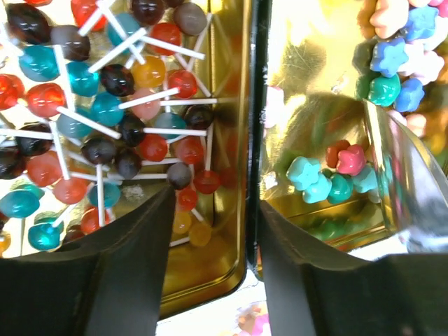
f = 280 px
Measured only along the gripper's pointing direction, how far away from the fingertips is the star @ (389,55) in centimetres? 8.6 centimetres.
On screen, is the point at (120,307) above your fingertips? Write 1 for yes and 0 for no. 0.
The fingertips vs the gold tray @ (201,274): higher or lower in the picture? Higher.
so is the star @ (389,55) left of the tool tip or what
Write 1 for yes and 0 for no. 0
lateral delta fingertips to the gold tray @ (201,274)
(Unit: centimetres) Left 0.8 centimetres.
